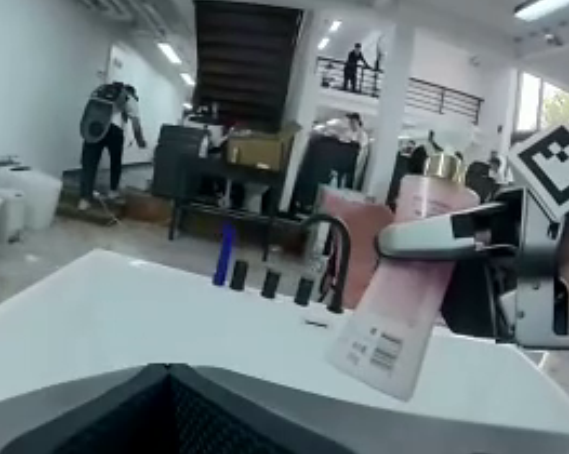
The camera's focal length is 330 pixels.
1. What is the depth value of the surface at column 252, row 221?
3.43 metres
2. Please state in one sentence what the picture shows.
A mechanical gripper holds a pink bottle with a gold-coloured cap above a white tabletop, with people visible in the room behind.
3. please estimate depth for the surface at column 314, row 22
3.49 metres
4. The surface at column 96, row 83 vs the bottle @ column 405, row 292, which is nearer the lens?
the bottle @ column 405, row 292
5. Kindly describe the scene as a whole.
A pink bottle is held by a gripper over a white table, on which a blue object and several dark objects stand. Behind the table is a large indoor space with a dark staircase, a cardboard box and a person wearing a backpack. Another person stands on an upper level behind a railing.
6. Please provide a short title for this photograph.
Gripper Holding a Pink Bottle
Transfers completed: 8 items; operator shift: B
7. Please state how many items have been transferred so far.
A total of 8 items have been transferred.
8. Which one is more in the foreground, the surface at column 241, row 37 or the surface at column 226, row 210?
the surface at column 226, row 210
